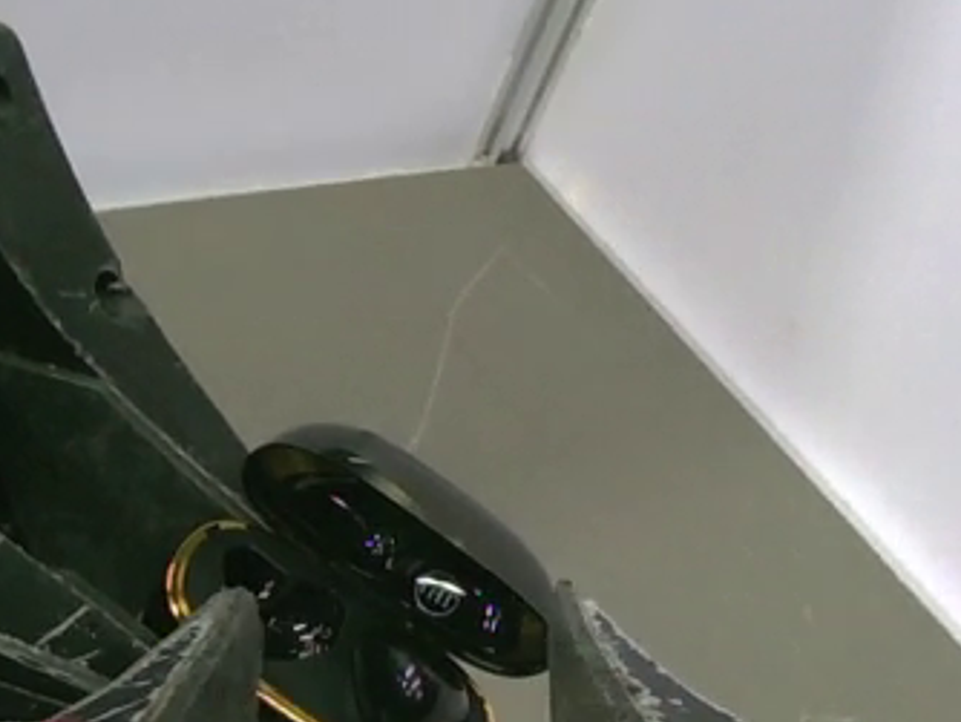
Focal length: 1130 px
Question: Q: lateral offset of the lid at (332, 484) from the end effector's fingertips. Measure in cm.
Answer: left by 1.0

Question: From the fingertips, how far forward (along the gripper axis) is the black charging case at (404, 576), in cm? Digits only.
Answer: 1.2

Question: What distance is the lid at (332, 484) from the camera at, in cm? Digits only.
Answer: 16.0

